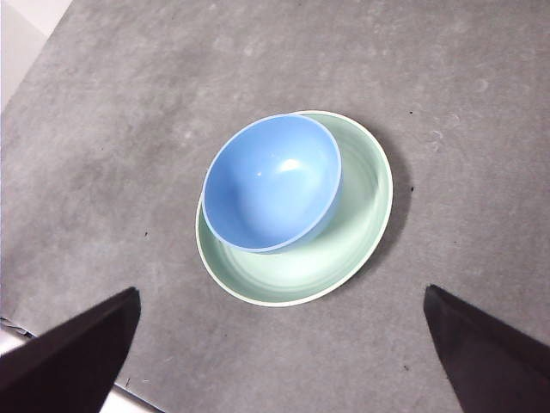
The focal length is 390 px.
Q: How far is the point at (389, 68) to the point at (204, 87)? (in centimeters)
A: Around 24.4 cm.
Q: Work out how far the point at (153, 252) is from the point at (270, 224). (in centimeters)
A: I'd say 14.9 cm.
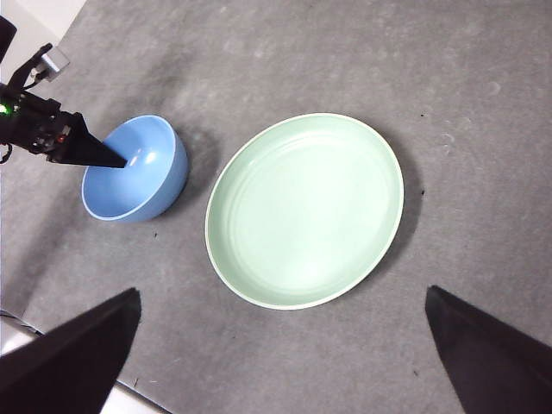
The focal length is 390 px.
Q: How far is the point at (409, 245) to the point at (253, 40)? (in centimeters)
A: Around 36.1 cm.
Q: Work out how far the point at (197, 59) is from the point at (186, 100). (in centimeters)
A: I'd say 7.4 cm.
